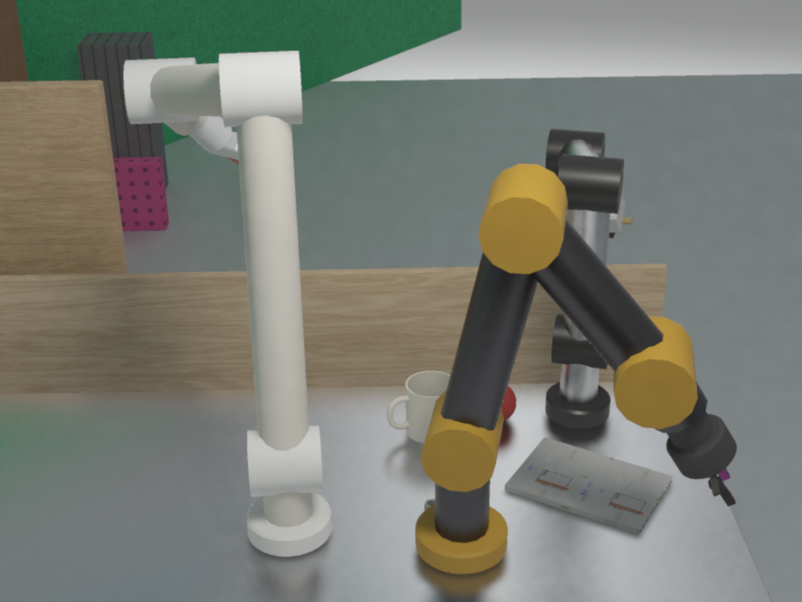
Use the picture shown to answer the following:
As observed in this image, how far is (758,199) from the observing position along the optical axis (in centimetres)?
462.4

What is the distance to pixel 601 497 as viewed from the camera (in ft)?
5.707

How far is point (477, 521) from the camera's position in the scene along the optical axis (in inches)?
63.03

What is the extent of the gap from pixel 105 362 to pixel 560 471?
90.6 centimetres

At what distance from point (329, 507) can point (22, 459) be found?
1.724 ft

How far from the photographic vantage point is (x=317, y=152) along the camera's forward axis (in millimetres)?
5137

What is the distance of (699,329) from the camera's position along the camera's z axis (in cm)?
370.5

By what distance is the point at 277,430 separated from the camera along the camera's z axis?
158.6cm

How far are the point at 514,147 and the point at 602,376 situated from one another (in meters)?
3.041

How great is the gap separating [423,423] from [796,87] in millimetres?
4644

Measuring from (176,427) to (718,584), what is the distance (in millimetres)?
888

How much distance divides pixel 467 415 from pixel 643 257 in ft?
9.118

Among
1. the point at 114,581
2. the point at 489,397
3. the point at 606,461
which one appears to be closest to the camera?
the point at 489,397

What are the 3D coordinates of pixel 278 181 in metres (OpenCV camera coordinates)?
(-0.156, -0.153, 1.497)

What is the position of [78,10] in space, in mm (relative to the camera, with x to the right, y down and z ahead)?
(-1279, -1150, 4651)

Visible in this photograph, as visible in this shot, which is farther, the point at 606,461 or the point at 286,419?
the point at 606,461

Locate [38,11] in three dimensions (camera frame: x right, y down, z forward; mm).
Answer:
(-1391, -1109, 4499)

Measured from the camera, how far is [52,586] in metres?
1.594

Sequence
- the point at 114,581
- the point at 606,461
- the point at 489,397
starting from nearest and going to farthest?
the point at 489,397
the point at 114,581
the point at 606,461

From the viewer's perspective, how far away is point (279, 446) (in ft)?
5.224

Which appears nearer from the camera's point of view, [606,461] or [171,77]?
[171,77]

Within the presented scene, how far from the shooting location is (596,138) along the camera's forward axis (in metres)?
1.899
